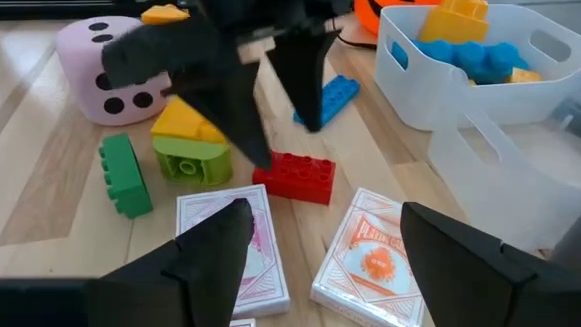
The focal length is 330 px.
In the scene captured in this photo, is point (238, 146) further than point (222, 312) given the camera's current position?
Yes

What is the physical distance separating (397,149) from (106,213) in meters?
0.26

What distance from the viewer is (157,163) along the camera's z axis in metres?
0.29

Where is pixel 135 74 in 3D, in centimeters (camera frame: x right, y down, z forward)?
(-6.9, -4.0, 14.6)

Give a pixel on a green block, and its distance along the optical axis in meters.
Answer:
(121, 175), 0.237 meters

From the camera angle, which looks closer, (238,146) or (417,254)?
(417,254)

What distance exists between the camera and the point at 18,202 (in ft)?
0.83

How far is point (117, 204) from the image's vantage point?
9.41 inches

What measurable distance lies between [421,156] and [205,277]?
283mm

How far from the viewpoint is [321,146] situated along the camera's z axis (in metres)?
0.32

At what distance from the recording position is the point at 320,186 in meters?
0.26

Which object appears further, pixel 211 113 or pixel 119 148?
pixel 119 148

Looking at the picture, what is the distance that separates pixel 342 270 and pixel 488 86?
8.22 inches

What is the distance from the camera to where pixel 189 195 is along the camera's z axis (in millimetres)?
242

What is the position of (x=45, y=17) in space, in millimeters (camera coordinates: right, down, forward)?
(-365, -218, 485)

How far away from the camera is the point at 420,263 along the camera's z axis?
9.2 cm

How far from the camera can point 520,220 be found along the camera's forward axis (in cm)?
21.6
